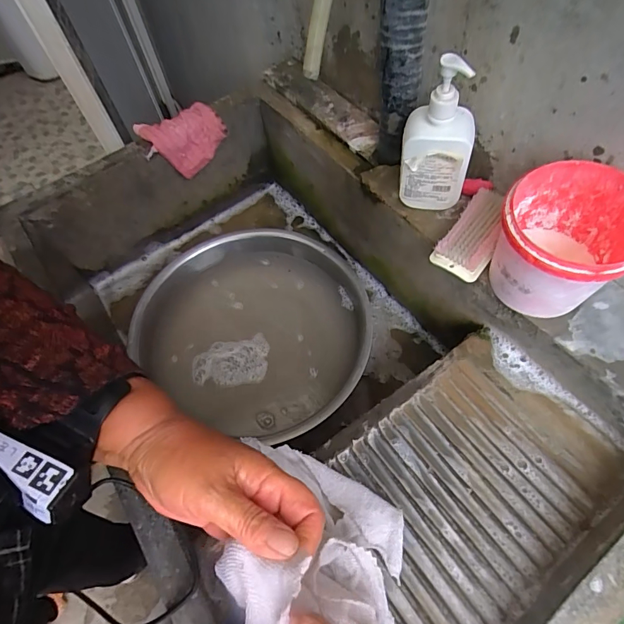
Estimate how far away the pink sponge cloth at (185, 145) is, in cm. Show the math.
Edges: (146, 157), (226, 128)
Real size: about 15.5 cm
Apparent size = sqrt((226 - 146)^2 + (157 - 128)^2) = 85 px
Focal length: about 400 px
Depth = focal length * real size / apparent size = 400 * 15.5 / 85 = 72.9 cm
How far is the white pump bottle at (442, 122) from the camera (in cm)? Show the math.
Edges: (453, 52), (426, 210)
Real size: about 19.4 cm
Apparent size = sqrt((453 - 426)^2 + (210 - 52)^2) = 160 px
Depth = focal length * real size / apparent size = 400 * 19.4 / 160 = 48.5 cm
